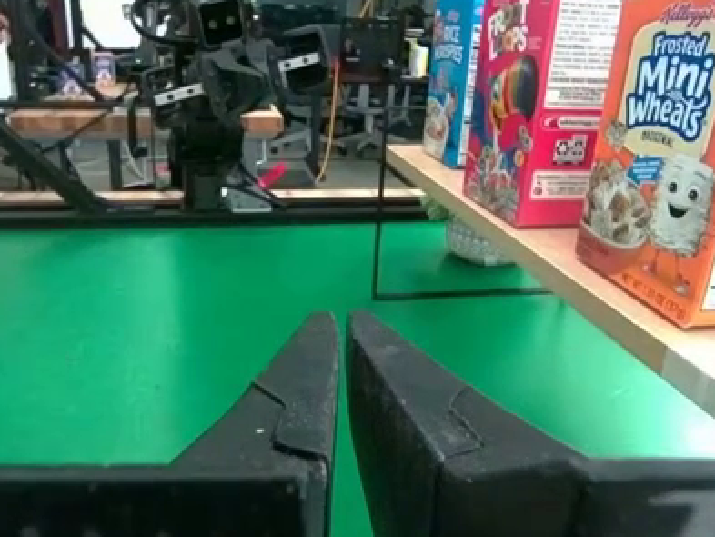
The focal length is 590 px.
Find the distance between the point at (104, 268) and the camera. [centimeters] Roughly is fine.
62 centimeters
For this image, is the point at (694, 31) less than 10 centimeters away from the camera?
no
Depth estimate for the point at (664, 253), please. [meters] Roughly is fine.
0.26 meters
